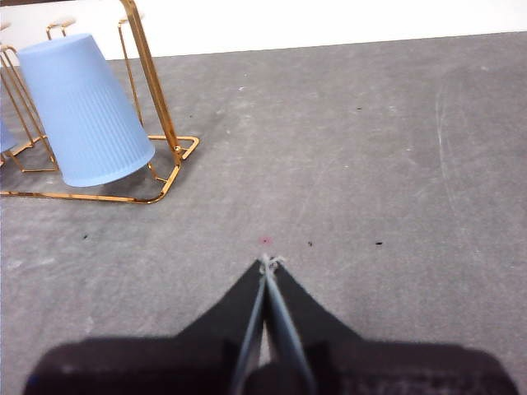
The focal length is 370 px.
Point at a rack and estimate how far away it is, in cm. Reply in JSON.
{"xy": [157, 91], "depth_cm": 35.4}
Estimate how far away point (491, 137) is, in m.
0.386
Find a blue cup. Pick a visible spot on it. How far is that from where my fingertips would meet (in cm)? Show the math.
Where the fingertips would meet: pixel (269, 267), depth ≈ 13.4 cm
Blue cup: pixel (83, 111), depth ≈ 28.5 cm
Ahead = object depth − fingertip depth = 28.5 − 13.4 = 15.1 cm
Right of the fingertips ≈ -14.2 cm
Down from the fingertips ≈ -9.1 cm
Straight-line distance = √(ahead² + right² + down²) = √(15.1² + (-14.2)² + (-9.1)²) = 22.6 cm
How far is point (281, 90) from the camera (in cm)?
54.2
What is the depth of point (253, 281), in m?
0.108
